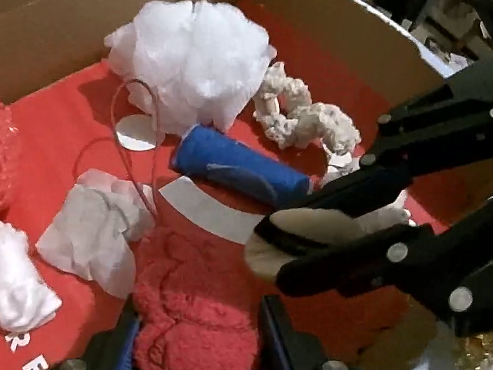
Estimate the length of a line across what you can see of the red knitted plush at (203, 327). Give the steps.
Physical size ~ 3.4 cm
Opposite edges: (140, 329), (255, 326)
Size in pixels = sqrt((255 - 140)**2 + (329 - 326)**2) = 115 px
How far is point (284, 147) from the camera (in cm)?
20.8
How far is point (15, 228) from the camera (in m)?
0.16
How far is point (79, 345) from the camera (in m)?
0.14
